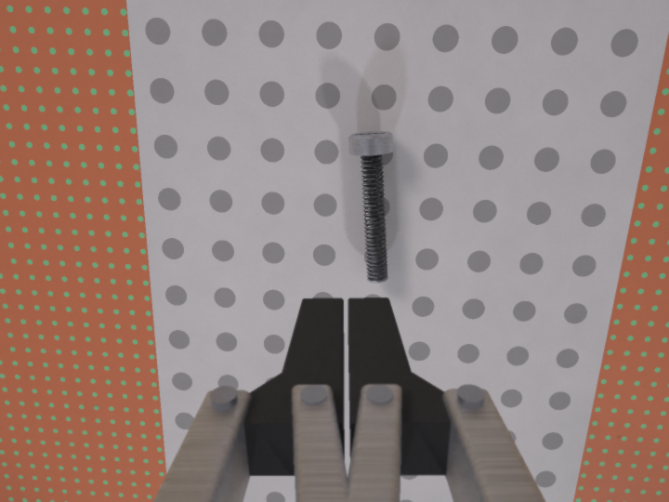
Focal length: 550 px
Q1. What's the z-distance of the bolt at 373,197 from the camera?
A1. approx. 0.236 m

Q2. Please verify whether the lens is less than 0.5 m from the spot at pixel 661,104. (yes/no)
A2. yes

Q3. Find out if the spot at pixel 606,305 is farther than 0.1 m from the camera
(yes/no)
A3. yes

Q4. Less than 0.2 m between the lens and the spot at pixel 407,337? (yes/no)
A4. no

